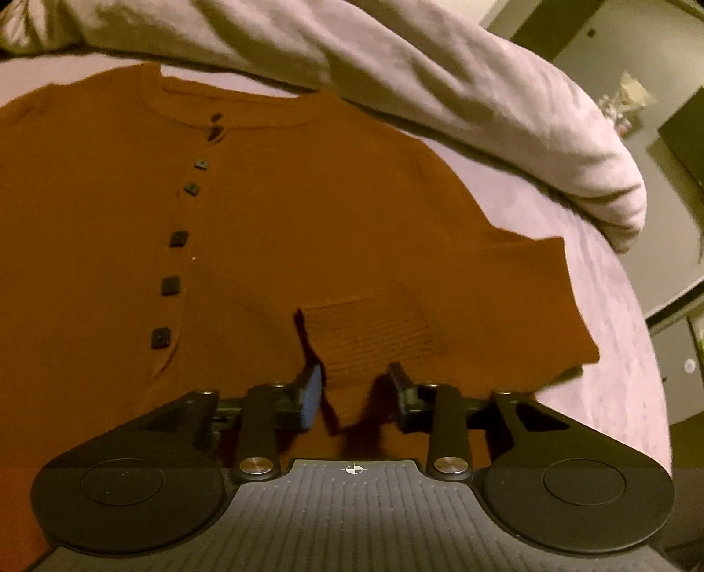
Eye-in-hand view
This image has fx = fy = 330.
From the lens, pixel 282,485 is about 0.056 metres away.
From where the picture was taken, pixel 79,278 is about 0.123 metres away.
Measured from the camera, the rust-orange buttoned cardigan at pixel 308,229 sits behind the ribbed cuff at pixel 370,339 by 0.027 metres.
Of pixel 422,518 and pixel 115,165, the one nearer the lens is pixel 422,518.
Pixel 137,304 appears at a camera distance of 0.131 metres.
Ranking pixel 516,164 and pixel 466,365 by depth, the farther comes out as pixel 516,164.
